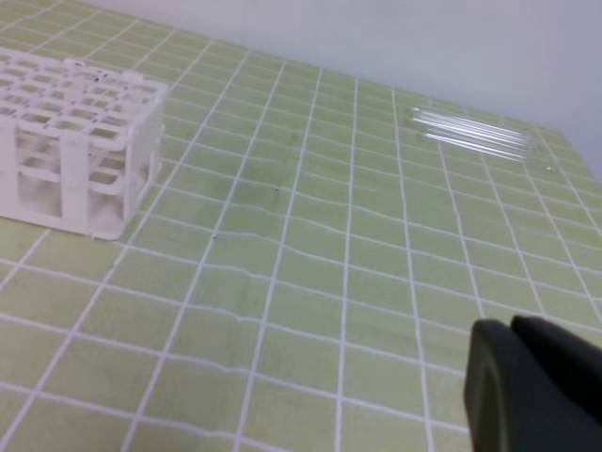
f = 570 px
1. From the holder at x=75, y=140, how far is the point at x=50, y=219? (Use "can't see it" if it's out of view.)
0.06 m
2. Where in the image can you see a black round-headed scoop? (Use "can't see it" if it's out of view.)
can't see it
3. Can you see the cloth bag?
no
